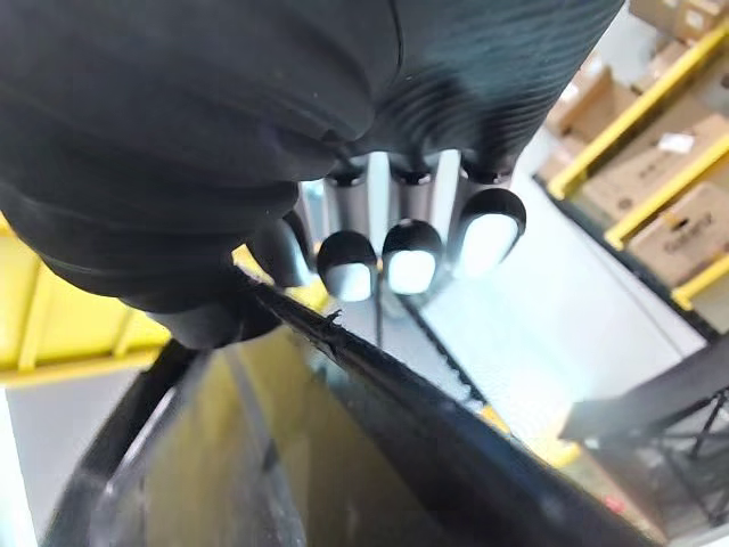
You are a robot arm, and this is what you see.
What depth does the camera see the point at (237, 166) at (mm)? 56 mm.
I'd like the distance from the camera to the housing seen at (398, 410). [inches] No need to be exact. 2 in.
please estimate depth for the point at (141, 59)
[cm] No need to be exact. 4 cm.
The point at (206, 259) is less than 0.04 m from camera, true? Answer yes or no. No.
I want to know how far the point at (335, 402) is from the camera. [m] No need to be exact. 0.07 m.
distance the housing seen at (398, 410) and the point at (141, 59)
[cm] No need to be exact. 6 cm.
